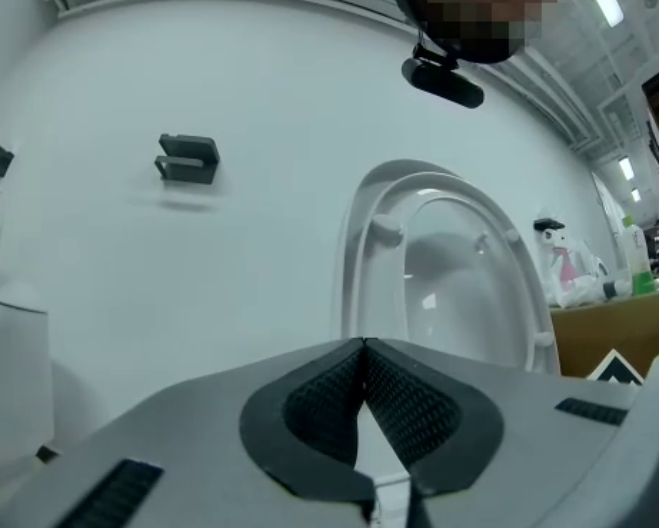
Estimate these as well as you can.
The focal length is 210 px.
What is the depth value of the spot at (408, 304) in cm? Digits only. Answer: 33.6
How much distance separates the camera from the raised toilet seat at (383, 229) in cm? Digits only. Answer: 28.1
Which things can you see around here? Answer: A raised toilet seat and lid, a dark wall-mounted holder, a bottle with green liquid, a white figure with a dark hat, ceiling lights
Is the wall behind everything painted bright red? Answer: No, the wall is a pale, whitish colour.
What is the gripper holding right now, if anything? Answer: The gripper doesn't appear to be holding anything.
